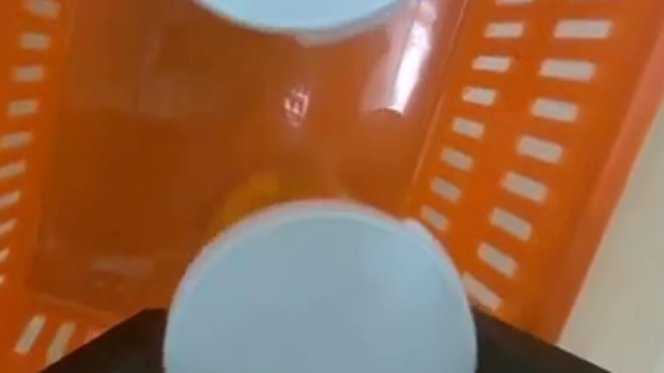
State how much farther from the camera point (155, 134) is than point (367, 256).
about 6.0 centimeters
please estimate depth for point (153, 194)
about 14.8 centimeters
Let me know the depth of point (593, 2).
about 10.8 centimeters
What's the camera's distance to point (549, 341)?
about 10.0 centimeters
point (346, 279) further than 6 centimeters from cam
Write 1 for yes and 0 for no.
1
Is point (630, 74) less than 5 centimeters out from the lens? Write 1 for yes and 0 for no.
0
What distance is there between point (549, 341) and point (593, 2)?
about 5.4 centimeters
